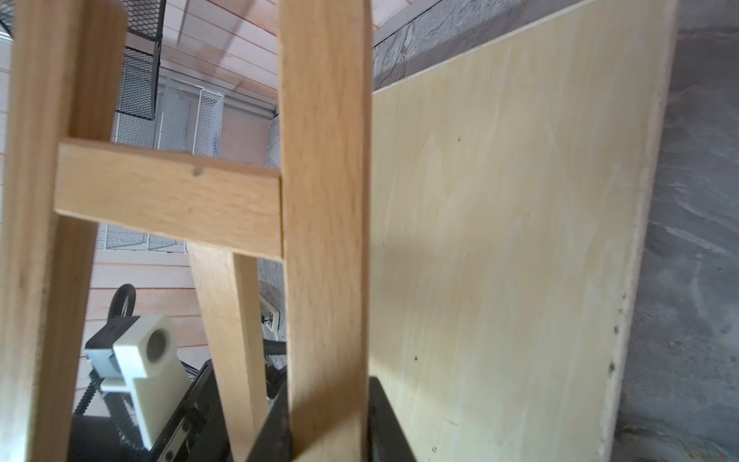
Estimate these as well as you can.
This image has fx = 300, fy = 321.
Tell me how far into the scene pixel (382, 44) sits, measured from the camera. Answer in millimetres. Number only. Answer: 406
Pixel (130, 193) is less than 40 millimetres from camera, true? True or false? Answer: false
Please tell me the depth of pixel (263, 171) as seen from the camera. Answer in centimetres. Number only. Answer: 6.5
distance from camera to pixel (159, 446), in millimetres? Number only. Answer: 179
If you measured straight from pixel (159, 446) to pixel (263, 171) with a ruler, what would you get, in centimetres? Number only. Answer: 21.4
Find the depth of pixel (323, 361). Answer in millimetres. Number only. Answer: 66
